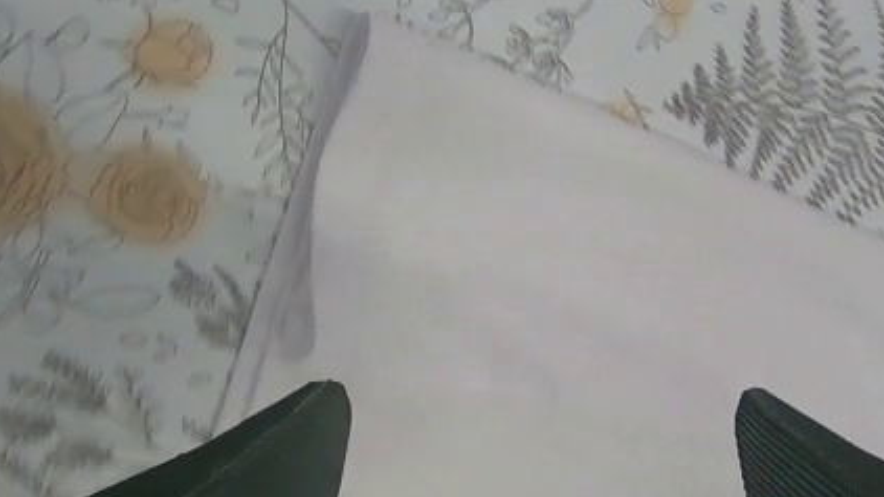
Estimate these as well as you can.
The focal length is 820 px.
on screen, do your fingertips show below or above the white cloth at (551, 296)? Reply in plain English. The fingertips appear below the white cloth at (551, 296) in the image.
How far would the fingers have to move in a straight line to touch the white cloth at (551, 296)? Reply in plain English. Straight-line range from the fingertips to the white cloth at (551, 296): 5.5 inches.
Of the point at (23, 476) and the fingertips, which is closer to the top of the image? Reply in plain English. The fingertips are nearer the top of the image than the point at (23, 476).
